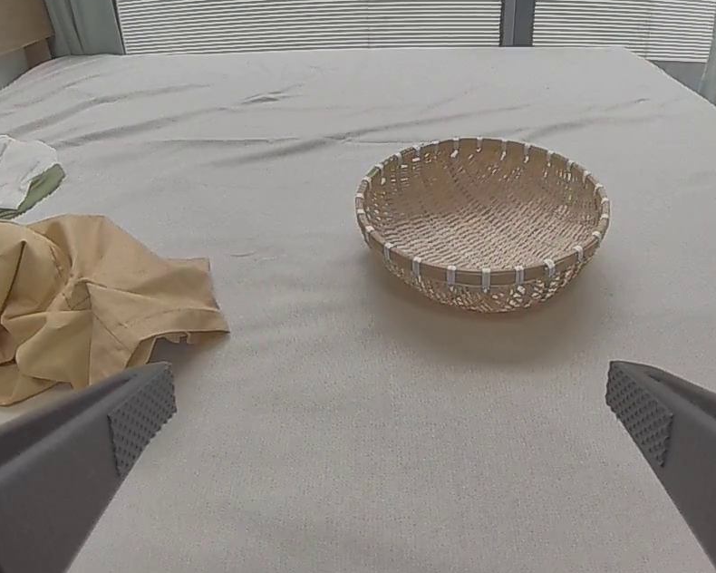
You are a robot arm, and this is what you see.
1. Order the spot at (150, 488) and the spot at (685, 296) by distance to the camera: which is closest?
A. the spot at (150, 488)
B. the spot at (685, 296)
A
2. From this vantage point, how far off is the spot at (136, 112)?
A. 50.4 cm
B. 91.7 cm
B
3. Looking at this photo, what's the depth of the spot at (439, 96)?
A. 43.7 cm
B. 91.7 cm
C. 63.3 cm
B
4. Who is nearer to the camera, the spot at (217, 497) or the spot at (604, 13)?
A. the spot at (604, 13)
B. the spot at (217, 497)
B
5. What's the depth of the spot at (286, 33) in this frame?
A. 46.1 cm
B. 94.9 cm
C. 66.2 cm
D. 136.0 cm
D
